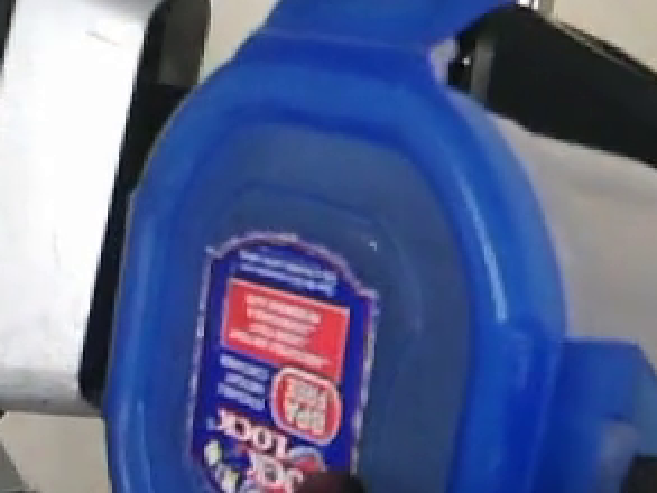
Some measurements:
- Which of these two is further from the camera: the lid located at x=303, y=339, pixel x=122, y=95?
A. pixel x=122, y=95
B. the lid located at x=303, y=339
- A.
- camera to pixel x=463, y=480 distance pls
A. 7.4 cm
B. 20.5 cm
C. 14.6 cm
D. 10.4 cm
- D.
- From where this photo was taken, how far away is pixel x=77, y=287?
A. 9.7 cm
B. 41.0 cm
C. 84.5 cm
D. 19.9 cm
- D.
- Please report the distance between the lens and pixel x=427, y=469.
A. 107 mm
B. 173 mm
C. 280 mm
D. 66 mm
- A.
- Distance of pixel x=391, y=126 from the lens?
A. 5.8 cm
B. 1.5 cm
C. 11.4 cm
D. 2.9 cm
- C.
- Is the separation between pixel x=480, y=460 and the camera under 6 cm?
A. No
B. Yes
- A.
